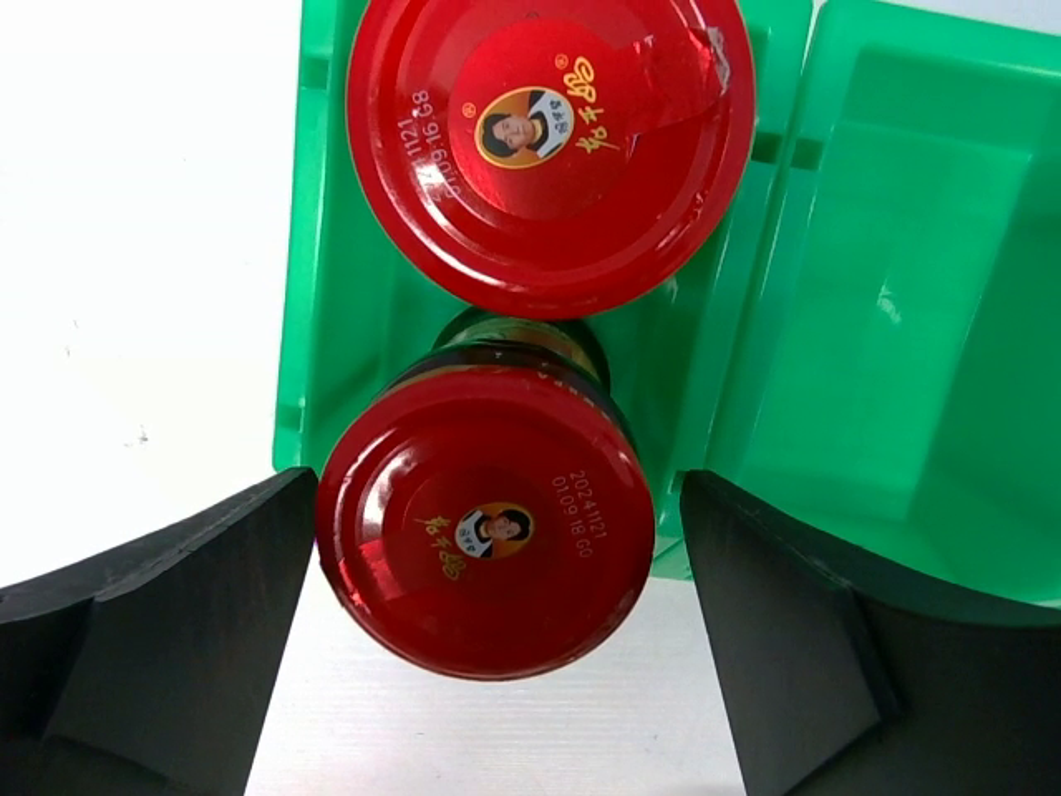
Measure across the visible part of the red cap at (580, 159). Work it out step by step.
Real size ≈ 6.4 cm
Edges: (355, 159), (746, 159)
Apparent size = 746 − 355 = 391 px
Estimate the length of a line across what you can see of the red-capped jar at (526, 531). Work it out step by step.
Real size ≈ 6.4 cm
Edges: (387, 388), (617, 624)
Apparent size = √((617 − 387)² + (624 − 388)²) = 330 px
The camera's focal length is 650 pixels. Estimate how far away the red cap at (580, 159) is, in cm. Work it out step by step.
Depth = focal length × real size ÷ apparent size = 650 × 6.4 ÷ 391 = 10.6 cm
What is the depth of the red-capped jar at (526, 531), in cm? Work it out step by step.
Depth = focal length × real size ÷ apparent size = 650 × 6.4 ÷ 330 = 12.6 cm
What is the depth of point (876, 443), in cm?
25.3
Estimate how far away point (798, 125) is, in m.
0.154
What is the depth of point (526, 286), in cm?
11.0
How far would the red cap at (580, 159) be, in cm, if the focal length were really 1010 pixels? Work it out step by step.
Depth = focal length × real size ÷ apparent size = 1010 × 6.4 ÷ 391 = 16.5 cm
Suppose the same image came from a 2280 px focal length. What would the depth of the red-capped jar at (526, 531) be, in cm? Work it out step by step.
Depth = focal length × real size ÷ apparent size = 2280 × 6.4 ÷ 330 = 44.2 cm
